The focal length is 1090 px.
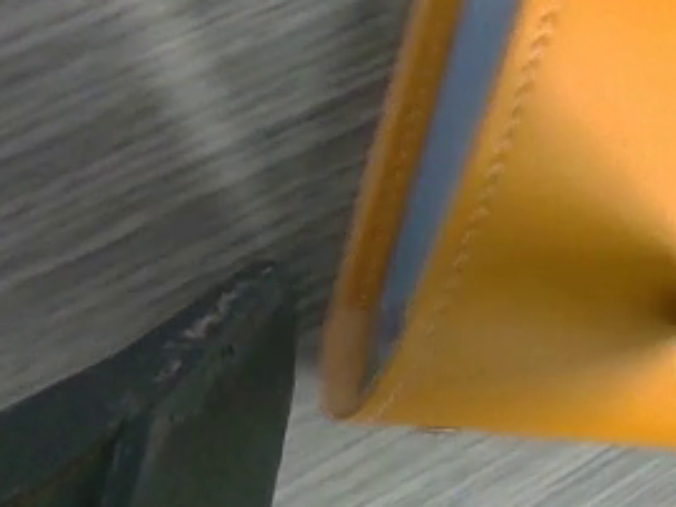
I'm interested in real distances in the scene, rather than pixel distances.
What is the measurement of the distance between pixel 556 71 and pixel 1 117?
67mm

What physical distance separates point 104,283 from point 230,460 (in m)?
0.040

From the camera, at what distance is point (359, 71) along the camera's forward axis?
148 mm

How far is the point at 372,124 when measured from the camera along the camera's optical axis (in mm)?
151

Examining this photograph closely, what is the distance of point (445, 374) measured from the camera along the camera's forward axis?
0.145 metres

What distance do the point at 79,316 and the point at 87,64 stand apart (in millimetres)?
33

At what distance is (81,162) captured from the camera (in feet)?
0.464

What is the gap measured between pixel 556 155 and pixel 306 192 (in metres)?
0.036

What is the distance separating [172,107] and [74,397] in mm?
53

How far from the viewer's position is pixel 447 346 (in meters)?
0.143

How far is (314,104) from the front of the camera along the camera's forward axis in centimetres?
14.7

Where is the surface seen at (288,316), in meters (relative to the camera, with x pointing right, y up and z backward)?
(-0.006, -0.008, -0.149)

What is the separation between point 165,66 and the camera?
140 millimetres

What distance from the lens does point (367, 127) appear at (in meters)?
0.151

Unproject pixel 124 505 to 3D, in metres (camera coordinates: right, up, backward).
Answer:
(-0.016, -0.019, -0.088)

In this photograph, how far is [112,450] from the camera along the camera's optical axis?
0.087 meters

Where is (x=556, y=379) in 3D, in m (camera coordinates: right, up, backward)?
(0.030, -0.017, -0.149)

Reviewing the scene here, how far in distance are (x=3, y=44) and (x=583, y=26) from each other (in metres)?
0.070
